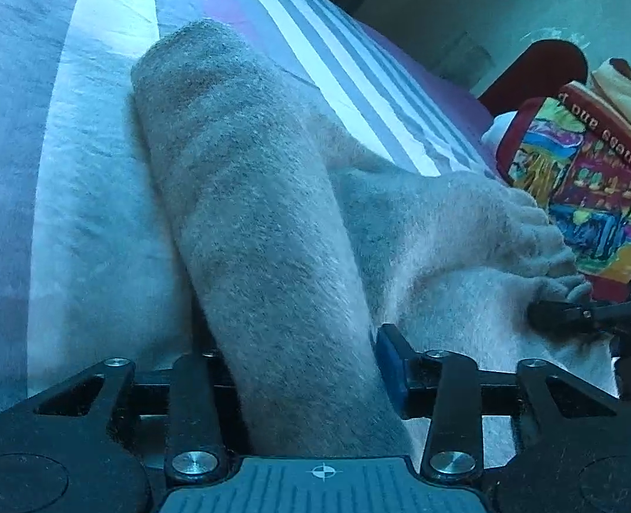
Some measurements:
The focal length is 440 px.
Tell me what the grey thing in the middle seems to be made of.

It seems to be made of soft, fuzzy fabric.

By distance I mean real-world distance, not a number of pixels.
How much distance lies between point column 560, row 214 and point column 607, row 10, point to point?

107.6 cm

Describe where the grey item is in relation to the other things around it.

The grey item is lying on a striped sheet, partly between the gripper's jaws.

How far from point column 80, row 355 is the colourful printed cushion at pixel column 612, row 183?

89.0 cm

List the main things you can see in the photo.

There is a grey folded cloth, a striped sheet, a colourful printed item, a dark red rounded object and a black gripper.

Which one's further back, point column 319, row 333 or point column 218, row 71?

point column 218, row 71

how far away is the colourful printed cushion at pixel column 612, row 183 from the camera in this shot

70.6 cm

